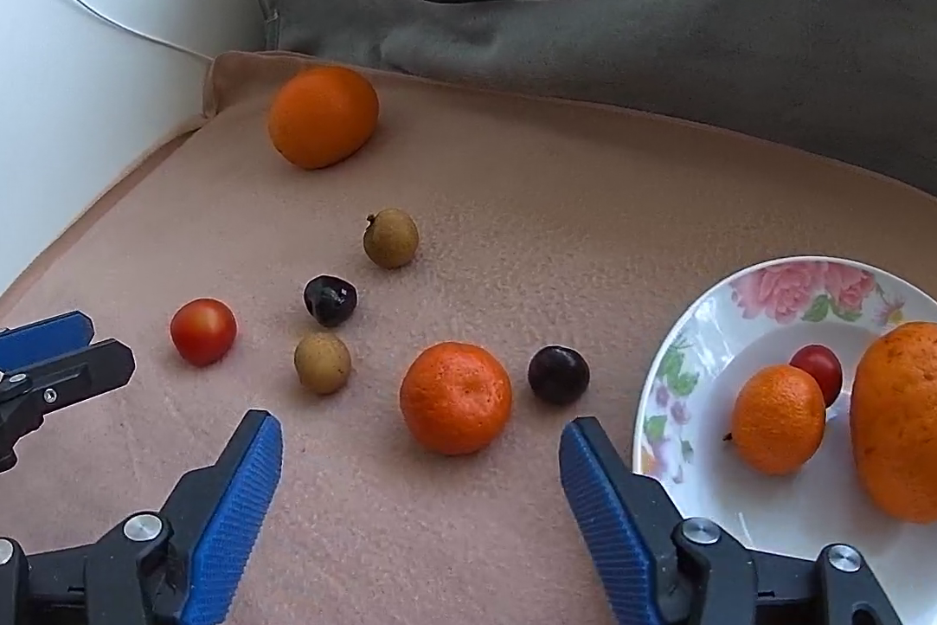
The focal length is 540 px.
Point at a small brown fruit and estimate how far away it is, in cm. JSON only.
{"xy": [323, 363], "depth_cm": 21.6}
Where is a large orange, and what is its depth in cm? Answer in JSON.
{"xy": [457, 390], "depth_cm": 18.0}
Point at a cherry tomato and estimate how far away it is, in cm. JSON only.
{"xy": [202, 328], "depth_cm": 24.0}
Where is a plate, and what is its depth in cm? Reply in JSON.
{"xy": [707, 355], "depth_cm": 17.2}
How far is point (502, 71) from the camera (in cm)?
31.7
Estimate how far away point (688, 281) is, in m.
0.221
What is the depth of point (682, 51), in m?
0.233
